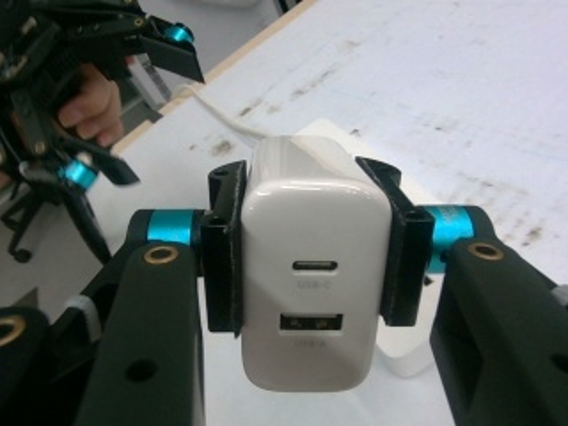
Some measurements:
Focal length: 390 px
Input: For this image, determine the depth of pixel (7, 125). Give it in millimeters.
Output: 200 millimeters
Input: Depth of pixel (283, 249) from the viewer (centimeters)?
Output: 8.2 centimeters
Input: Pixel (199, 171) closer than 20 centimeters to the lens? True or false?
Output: False
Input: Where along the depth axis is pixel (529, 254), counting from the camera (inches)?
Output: 9.2 inches
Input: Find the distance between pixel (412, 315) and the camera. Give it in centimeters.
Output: 8.9 centimeters
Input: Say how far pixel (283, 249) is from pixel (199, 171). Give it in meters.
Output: 0.370 meters
